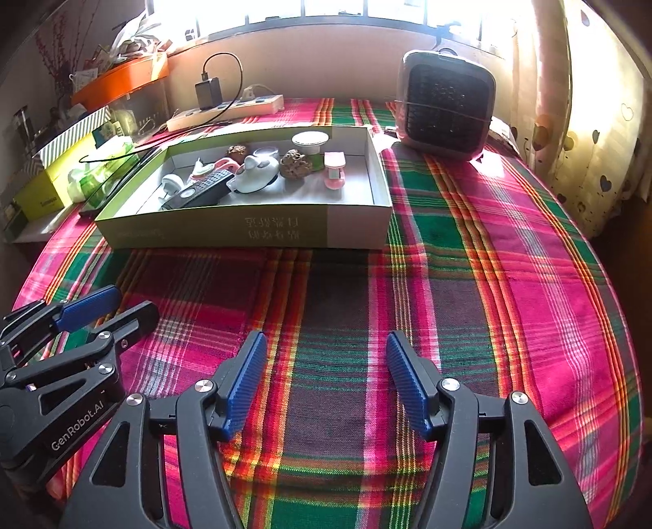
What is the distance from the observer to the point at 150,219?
144 mm

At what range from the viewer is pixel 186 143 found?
0.234 metres

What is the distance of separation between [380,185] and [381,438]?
6.08 inches

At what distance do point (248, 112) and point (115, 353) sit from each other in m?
0.450

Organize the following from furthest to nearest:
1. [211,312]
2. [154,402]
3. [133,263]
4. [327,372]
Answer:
1. [133,263]
2. [211,312]
3. [327,372]
4. [154,402]

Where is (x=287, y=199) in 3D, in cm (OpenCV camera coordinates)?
(-3.0, -6.1, 20.0)

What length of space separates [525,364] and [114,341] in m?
0.224

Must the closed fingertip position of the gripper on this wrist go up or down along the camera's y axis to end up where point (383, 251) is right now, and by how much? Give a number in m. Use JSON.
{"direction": "up", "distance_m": 0.051}

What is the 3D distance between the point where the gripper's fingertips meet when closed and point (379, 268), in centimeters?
5.8

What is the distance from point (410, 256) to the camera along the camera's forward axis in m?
0.160

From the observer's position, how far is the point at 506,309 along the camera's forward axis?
0.432ft

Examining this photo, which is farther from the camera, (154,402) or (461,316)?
(461,316)

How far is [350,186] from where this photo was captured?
21.0cm

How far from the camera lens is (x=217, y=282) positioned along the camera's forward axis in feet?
0.494

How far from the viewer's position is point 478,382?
0.106 m

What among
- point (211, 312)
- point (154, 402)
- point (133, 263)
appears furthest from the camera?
point (133, 263)

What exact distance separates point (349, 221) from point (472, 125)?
0.214 metres

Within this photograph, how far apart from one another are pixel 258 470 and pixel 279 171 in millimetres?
232

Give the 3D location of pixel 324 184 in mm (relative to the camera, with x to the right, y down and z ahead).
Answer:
(1, -78, 213)

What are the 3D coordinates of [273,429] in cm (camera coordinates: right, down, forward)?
(-2.3, 7.2, 9.7)

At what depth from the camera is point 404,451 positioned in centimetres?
8.8

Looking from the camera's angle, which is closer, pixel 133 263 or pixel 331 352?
pixel 331 352

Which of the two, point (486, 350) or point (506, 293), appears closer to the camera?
point (486, 350)

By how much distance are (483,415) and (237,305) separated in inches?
5.26

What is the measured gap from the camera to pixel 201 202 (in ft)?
0.588

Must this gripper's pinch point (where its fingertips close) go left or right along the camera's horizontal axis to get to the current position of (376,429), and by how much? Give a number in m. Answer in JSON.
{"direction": "right", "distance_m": 0.023}

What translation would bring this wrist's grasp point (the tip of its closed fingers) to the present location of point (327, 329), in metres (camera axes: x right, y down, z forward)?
(0.001, -0.007, 0.001)
